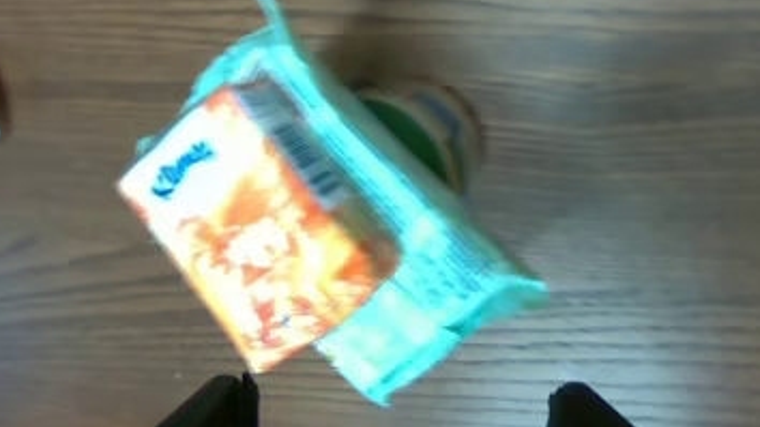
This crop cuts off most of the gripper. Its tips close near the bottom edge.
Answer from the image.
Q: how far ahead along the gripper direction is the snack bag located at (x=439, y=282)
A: 11.0 cm
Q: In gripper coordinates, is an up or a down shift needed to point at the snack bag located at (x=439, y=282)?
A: down
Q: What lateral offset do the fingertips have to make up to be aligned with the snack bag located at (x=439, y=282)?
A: right: 1.0 cm
